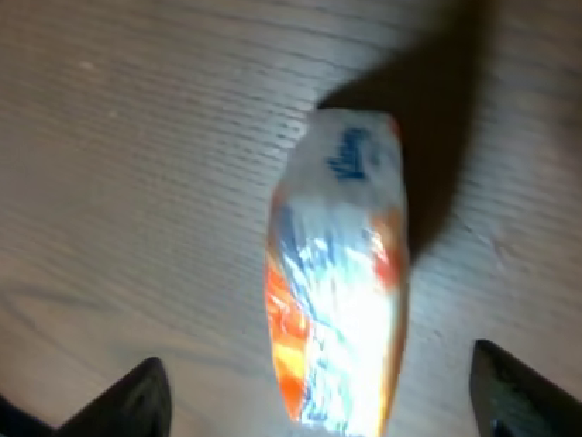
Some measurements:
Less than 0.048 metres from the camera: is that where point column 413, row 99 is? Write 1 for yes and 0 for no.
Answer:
0
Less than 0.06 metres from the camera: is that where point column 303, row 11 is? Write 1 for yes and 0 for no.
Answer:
0
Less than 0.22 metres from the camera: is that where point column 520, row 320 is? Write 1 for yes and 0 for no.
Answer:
1
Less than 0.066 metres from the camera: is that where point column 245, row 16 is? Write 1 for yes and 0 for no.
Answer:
0
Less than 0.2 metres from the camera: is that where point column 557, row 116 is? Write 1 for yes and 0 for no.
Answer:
1
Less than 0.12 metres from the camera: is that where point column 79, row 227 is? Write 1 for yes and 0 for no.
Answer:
0
